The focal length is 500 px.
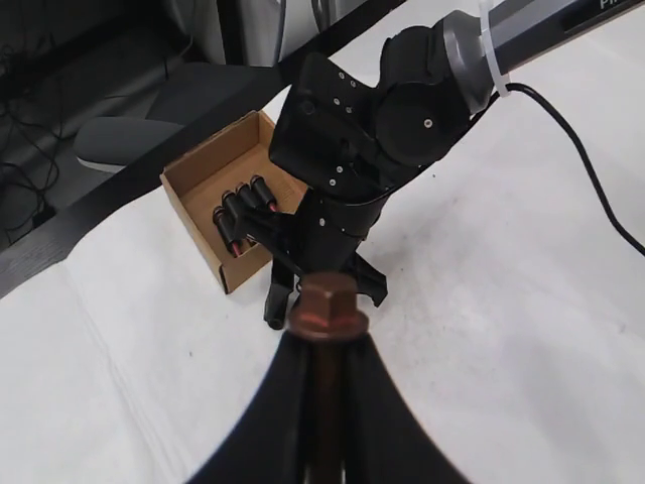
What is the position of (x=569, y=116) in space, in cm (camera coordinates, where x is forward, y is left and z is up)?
(60.8, -29.9, 12.7)

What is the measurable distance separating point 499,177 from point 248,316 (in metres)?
0.311

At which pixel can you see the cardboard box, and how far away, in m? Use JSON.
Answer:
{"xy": [212, 173], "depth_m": 0.570}

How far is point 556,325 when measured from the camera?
0.438 metres

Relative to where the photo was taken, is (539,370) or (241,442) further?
(539,370)

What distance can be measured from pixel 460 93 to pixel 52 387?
408 millimetres

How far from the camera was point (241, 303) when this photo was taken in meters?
0.473

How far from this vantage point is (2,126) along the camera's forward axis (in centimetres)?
163.1

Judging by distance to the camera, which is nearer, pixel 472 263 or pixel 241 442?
pixel 241 442

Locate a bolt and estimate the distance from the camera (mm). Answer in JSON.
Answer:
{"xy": [325, 310], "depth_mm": 99}

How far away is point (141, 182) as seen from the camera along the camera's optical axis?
58.6cm

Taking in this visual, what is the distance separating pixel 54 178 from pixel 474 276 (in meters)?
1.372

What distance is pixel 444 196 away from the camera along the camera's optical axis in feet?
1.779

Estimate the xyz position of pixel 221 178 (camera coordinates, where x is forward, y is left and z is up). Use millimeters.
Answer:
(566, 116, 48)

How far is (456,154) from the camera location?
0.582m

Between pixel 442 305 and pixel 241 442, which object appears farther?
pixel 442 305

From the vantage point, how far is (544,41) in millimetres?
260

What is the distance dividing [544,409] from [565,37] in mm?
282

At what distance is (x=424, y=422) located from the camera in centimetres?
39.3
